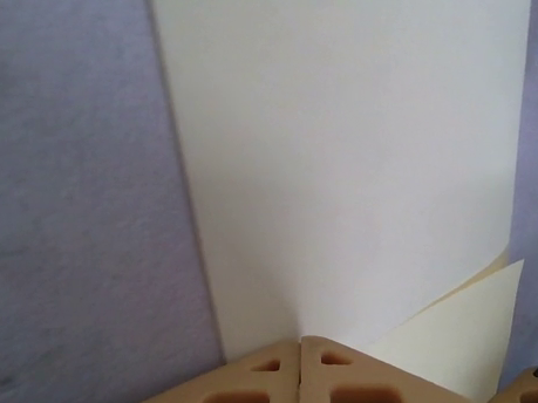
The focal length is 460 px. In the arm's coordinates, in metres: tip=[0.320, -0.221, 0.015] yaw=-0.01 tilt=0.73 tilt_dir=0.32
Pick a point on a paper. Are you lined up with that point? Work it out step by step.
Paper: at (345, 124)
Going straight down, the gripper lands at: (294, 356)
Offset right in the picture ≈ 0.012 m
Offset up in the picture ≈ 0.047 m
Picture right, in the arm's axes = (cos(yaw), sin(yaw)) = (cos(-0.01), sin(-0.01)) = (1.000, -0.010)
Picture up, in the arm's axes = (-sin(yaw), cos(yaw)) = (0.010, 1.000)
Move = offset right × picture right + offset up × picture up = 0.012 × (1.000, -0.010) + 0.047 × (0.010, 1.000) = (0.012, 0.047) m
Goal = tip + move = (0.320, -0.221) + (0.012, 0.047) = (0.332, -0.174) m
Length of the move = √(0.012² + 0.047²) = 0.049 m
Lined up (within 0.02 m)? 0.049 ≥ 0.02, so no
